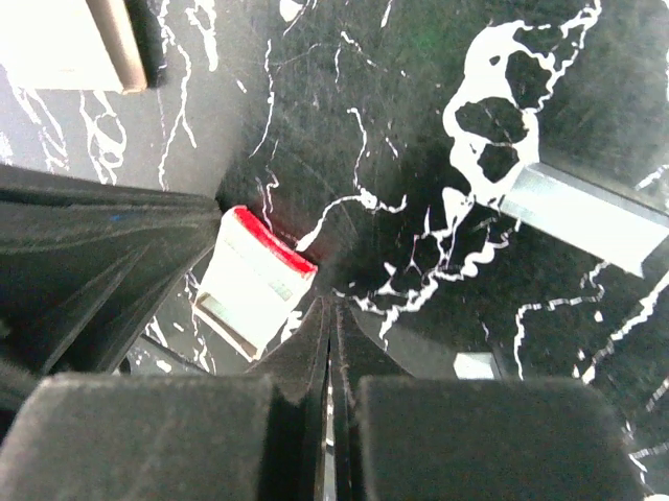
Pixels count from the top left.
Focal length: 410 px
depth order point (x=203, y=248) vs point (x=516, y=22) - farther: point (x=203, y=248)
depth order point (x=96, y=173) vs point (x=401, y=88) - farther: point (x=96, y=173)
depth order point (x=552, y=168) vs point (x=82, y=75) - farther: point (x=82, y=75)
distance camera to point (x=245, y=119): 5 inches
